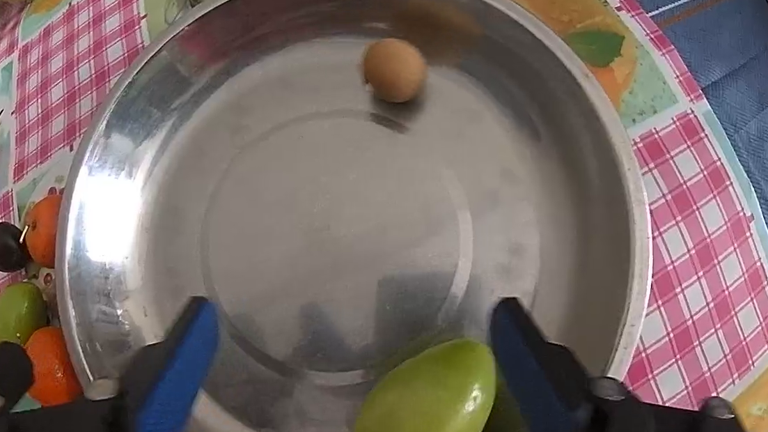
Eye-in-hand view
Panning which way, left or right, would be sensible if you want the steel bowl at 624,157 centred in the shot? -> right
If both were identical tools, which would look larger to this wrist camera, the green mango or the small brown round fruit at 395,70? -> the green mango
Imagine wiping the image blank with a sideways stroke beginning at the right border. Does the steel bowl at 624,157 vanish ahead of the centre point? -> yes
